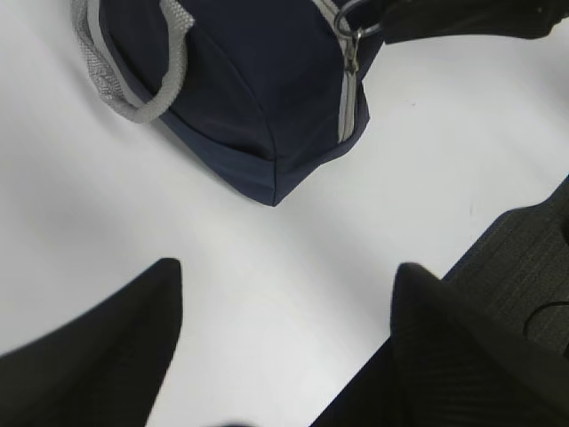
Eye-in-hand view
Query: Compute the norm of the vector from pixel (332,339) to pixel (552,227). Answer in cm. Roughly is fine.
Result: 111 cm.
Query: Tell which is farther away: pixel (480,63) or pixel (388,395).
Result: Pixel (480,63).
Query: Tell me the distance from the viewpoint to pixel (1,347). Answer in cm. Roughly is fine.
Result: 33 cm.
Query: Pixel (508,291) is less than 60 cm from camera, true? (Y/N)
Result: N.
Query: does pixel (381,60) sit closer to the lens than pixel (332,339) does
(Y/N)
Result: N.
